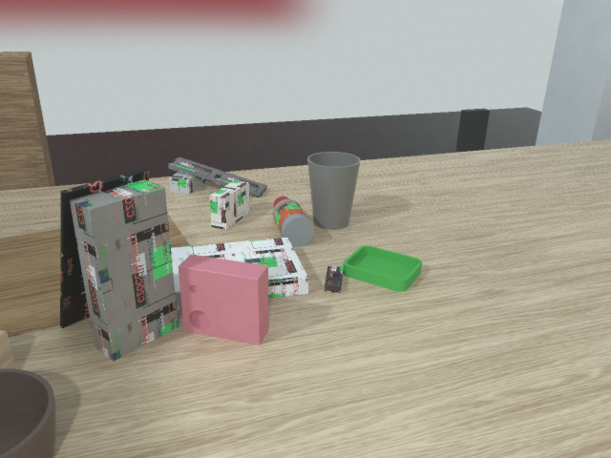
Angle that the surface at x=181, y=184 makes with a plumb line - 1 degree
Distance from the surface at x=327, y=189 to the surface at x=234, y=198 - 0.148 m
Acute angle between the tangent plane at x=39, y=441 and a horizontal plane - 84 degrees
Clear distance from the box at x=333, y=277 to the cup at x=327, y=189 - 0.136 m
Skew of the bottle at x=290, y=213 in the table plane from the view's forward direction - 15 degrees
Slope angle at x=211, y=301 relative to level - 90 degrees
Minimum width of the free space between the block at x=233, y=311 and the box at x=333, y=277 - 0.105 m
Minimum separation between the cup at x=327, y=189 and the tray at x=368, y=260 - 0.091 m
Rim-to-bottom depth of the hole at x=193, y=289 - 0.004 m
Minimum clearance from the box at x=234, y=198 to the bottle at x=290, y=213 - 0.046 m
